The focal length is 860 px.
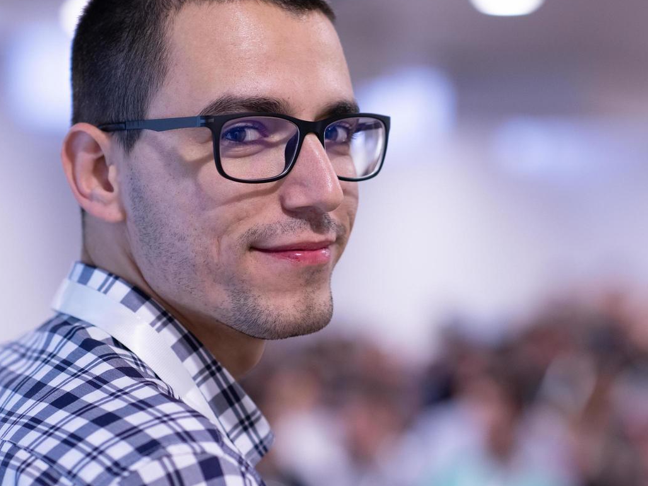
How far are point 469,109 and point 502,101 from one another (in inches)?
12.9

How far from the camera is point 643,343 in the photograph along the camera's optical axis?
5.02m

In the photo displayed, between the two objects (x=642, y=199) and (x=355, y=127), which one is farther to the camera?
(x=642, y=199)

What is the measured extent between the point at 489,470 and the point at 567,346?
7.88 feet

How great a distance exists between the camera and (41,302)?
20.5 ft

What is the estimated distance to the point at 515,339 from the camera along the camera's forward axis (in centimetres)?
584

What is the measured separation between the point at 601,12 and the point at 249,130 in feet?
14.4

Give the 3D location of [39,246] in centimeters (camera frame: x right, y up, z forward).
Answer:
(-198, -2, 614)

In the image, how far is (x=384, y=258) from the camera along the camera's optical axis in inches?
311

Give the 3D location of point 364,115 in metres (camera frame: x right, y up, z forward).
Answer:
(0.05, 0.16, 1.08)

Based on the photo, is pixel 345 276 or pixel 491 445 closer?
pixel 491 445

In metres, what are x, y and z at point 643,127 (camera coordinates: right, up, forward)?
(3.15, 1.15, 8.34)

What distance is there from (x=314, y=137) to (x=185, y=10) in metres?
0.21

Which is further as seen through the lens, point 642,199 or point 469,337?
point 642,199

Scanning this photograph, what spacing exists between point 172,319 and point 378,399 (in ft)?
11.2

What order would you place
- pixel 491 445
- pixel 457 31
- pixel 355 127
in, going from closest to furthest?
pixel 355 127 < pixel 491 445 < pixel 457 31

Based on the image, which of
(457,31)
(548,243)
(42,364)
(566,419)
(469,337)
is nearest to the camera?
(42,364)

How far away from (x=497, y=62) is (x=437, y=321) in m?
2.68

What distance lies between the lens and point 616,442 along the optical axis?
3341 mm

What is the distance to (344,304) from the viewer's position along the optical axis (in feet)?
25.3

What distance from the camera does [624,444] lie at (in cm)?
330

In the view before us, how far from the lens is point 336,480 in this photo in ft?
12.1

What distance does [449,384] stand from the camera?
5.11 m
